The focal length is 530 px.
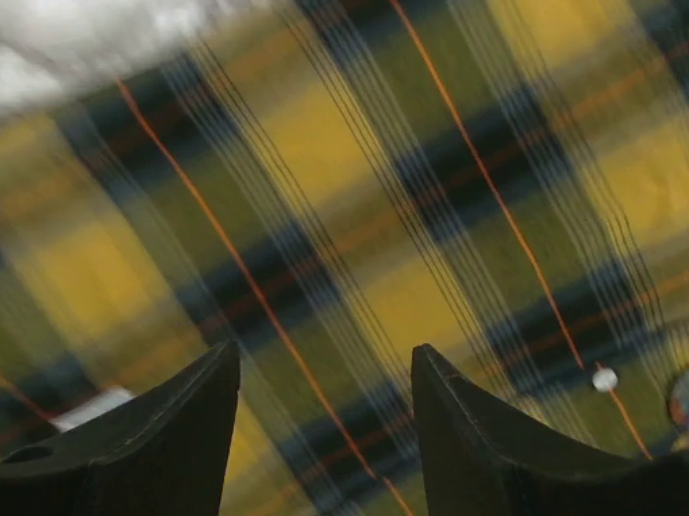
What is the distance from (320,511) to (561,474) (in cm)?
26.8

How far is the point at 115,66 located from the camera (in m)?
0.28

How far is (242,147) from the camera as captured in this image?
282mm

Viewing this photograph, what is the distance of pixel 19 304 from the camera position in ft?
0.87

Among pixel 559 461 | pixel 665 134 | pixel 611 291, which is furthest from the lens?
pixel 611 291

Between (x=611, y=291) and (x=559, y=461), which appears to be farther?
(x=611, y=291)

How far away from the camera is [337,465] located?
0.30 m

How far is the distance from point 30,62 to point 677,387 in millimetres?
390

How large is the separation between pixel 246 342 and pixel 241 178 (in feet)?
0.29

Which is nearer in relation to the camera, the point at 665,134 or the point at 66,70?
the point at 665,134

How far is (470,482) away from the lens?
0.08 meters

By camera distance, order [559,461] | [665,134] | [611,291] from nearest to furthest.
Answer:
[559,461] → [665,134] → [611,291]

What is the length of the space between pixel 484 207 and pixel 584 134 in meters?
0.06

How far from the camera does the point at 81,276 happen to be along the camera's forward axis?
0.27 meters

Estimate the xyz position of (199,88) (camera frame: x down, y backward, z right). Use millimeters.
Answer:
(-87, -276, -74)

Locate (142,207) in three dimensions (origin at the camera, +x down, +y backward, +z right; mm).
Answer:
(-26, -280, -106)

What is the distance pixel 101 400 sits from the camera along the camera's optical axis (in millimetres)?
274

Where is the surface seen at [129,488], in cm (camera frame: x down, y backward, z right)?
(3.3, -7.3, -3.1)

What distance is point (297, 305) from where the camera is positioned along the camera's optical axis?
0.955 feet

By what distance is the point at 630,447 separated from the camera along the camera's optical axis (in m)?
0.29

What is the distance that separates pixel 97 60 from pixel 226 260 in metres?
0.12

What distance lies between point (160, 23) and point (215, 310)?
154 millimetres
